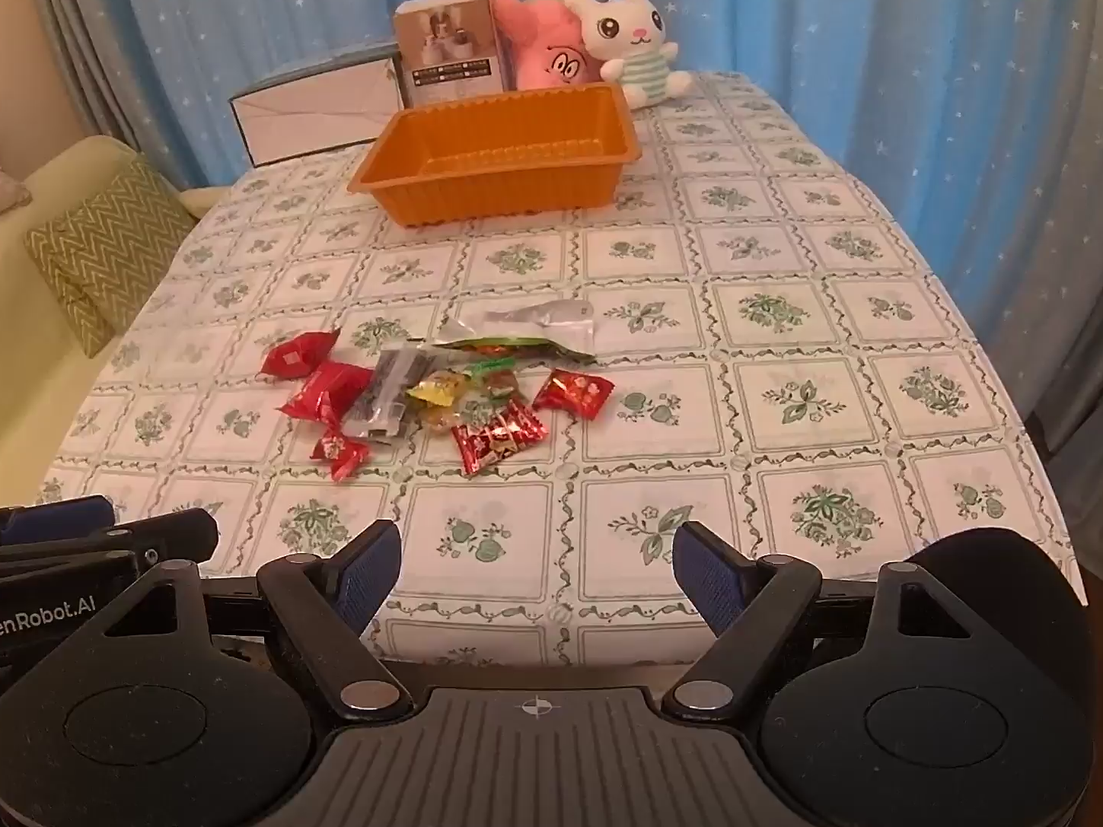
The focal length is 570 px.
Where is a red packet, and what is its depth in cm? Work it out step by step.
Position in the image: (581, 395)
Endpoints: (543, 386), (605, 401)
Size in the image = √((605 − 543)² + (401 − 386)²) = 64 px
True size ≈ 4.0 cm
Depth = focal length × true size ÷ size in the image = 570 × 4.0 ÷ 64 = 35.6 cm
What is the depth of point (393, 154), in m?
0.573
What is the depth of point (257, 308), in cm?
49.9
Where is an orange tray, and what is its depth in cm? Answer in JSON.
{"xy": [577, 131], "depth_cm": 61.8}
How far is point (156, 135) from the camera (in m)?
1.229
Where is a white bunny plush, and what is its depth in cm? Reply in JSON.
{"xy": [623, 31], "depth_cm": 61.7}
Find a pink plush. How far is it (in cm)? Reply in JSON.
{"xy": [543, 34], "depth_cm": 66.3}
